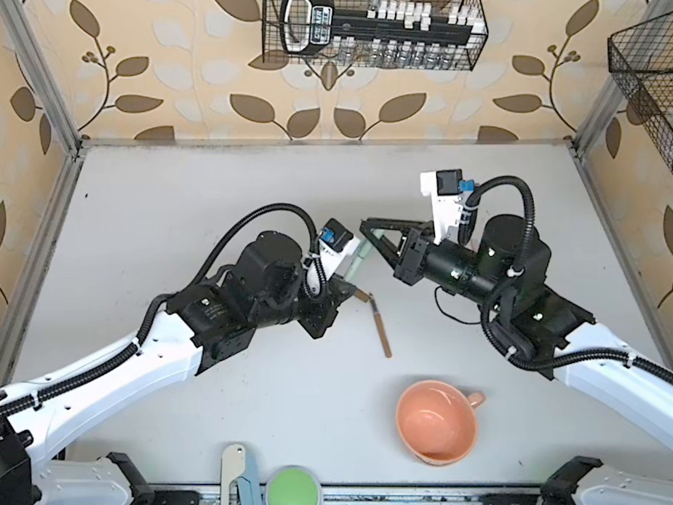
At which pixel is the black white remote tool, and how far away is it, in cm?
(309, 20), 84.4 cm
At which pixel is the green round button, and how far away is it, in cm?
(295, 497), 75.3 cm
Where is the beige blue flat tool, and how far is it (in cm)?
(240, 481), 75.7 cm
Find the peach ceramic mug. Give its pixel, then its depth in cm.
(439, 420), 83.2 cm
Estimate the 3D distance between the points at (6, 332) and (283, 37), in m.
0.734
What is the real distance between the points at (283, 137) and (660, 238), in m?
0.785
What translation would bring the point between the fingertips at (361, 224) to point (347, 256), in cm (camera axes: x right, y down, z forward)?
-2.5, 3.8, -5.3
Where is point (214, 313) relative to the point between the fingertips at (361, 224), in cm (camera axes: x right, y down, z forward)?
-17.8, 8.7, -15.9
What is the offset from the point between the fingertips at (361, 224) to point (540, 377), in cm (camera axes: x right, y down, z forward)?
17.7, 15.9, -14.6
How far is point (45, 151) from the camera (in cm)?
117.6
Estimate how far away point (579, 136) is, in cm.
123.1
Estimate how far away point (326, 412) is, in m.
0.852
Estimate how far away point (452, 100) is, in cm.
116.8
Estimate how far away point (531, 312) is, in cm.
60.0
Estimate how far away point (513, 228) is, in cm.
58.7
